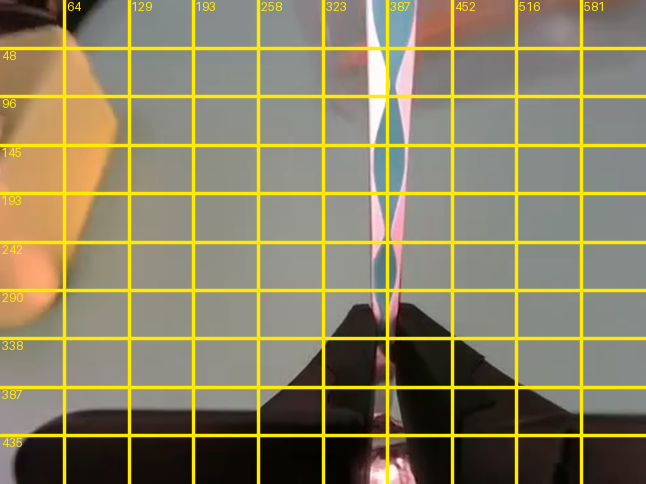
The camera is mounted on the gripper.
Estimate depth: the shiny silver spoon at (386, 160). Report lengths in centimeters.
8.7
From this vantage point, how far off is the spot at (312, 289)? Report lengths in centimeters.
22.1
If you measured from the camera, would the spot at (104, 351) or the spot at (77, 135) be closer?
spot at (104, 351)
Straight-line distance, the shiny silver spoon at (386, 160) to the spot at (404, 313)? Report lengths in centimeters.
3.5
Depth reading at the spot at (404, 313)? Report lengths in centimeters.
9.8
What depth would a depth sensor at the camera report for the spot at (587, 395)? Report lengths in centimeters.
16.9
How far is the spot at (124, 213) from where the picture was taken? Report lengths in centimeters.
27.8
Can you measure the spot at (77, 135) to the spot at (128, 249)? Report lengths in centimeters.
8.2
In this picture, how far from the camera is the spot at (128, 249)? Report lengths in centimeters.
26.1
